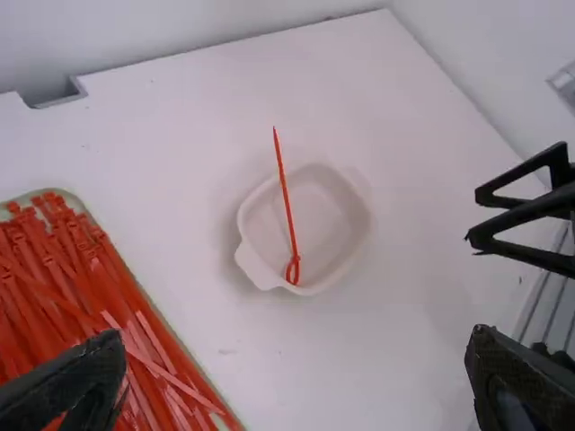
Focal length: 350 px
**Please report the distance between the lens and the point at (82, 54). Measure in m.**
0.437 m or so.

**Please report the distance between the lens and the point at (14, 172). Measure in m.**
0.359 m or so.

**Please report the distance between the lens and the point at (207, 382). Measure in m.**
0.347 m or so.

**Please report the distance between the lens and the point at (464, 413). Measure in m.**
0.466 m or so.

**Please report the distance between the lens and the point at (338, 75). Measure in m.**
0.674 m or so.

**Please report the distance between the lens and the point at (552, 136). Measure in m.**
0.785 m or so.

